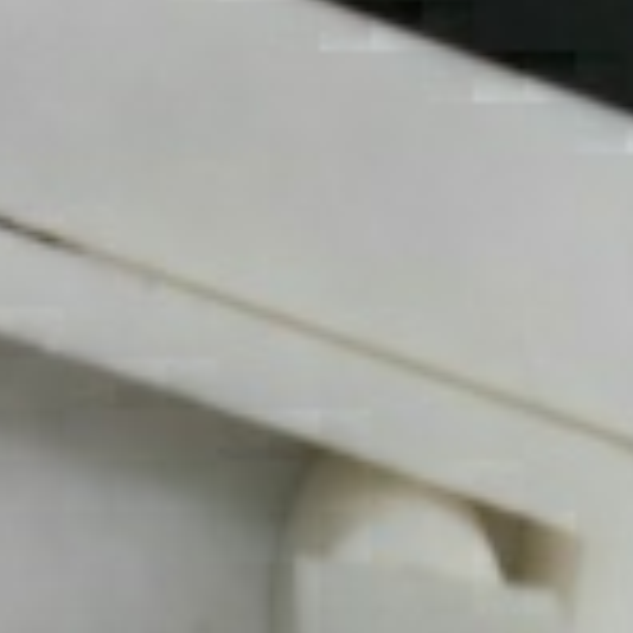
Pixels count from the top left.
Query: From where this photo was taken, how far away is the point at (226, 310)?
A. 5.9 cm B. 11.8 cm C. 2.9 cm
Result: B
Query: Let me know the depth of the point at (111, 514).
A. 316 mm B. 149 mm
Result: B
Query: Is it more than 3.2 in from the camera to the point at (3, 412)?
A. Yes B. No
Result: A
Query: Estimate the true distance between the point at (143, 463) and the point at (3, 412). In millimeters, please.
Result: 20 mm.
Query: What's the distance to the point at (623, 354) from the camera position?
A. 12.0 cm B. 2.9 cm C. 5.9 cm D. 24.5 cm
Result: A
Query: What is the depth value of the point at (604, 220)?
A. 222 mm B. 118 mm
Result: B
